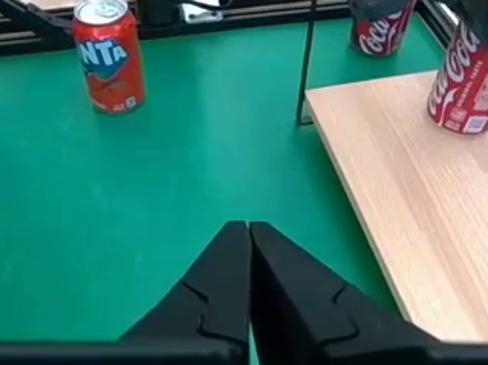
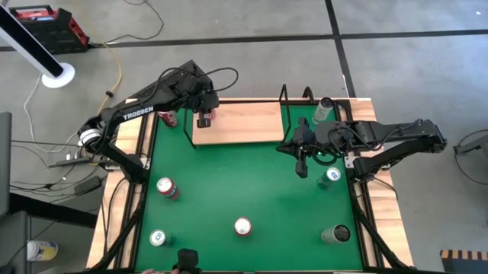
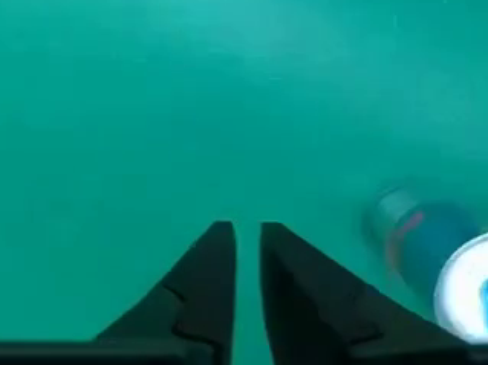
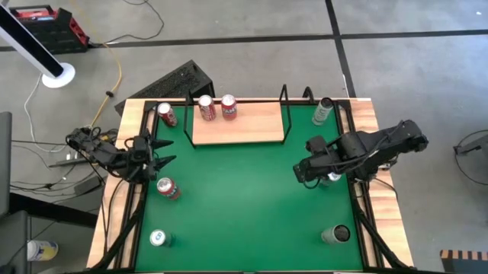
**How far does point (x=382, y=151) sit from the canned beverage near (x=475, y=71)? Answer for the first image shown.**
0.103 meters

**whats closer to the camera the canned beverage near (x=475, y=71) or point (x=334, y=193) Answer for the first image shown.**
the canned beverage near (x=475, y=71)

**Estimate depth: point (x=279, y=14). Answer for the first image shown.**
0.673 meters

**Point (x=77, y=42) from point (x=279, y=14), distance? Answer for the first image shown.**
0.296 meters

